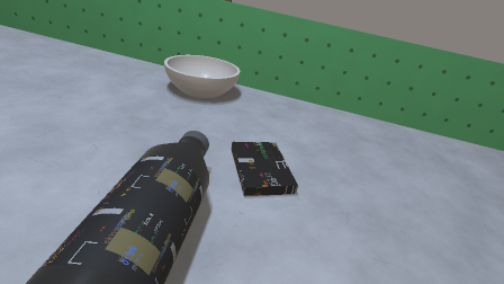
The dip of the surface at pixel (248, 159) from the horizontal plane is 0°.
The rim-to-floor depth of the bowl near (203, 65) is 4.3 cm.
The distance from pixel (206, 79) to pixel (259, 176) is 21.7 cm.
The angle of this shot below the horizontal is 30°.
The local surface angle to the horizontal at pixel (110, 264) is 21°.
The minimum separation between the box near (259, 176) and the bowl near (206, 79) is 14.2 cm.
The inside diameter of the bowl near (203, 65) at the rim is 11.9 cm.
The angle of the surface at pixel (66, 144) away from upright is 90°.
